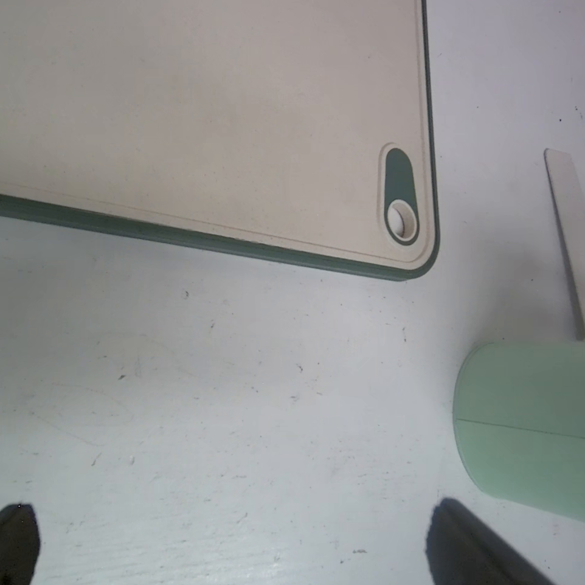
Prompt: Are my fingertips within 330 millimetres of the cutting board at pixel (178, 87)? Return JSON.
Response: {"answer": true}

